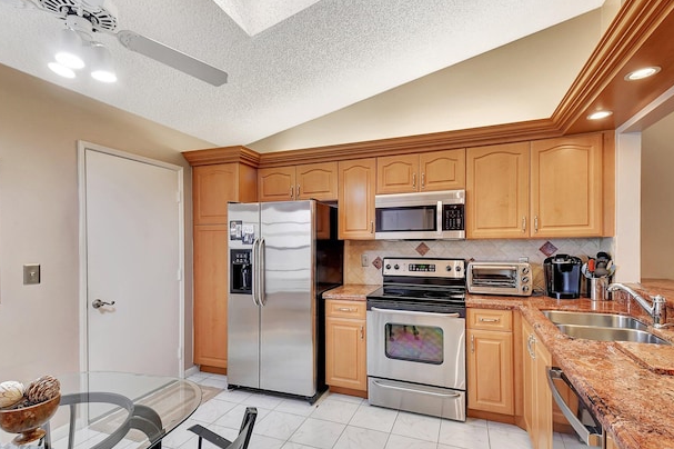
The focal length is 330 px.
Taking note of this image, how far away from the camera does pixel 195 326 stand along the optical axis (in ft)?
11.1

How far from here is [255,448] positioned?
2206 mm

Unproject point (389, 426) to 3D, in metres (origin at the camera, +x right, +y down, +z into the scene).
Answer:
(0.38, 1.48, 2.44)

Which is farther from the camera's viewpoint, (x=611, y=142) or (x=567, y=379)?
(x=611, y=142)

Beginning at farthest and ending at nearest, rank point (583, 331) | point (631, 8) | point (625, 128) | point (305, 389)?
point (305, 389) → point (625, 128) → point (583, 331) → point (631, 8)

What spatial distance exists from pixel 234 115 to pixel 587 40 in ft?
10.3

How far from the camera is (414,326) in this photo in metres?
2.60

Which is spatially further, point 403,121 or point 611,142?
point 403,121

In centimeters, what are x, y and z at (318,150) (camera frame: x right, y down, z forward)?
(-18, -70, 318)

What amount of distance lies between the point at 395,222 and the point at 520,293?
1133mm

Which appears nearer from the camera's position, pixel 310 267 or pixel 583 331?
pixel 583 331

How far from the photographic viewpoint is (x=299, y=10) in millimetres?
2076

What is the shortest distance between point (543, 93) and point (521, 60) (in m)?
0.36

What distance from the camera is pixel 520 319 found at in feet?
7.68

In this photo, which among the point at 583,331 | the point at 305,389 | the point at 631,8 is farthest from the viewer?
the point at 305,389

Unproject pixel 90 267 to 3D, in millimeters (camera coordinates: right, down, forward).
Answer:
(-1812, 314, 2463)

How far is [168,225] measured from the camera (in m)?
3.13

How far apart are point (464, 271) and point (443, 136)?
1180mm

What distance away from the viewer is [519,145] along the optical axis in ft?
8.71

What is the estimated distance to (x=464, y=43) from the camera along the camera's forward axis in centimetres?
285

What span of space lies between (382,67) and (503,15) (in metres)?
0.99

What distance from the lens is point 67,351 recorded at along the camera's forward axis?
7.57ft

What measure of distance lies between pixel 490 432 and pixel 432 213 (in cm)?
165
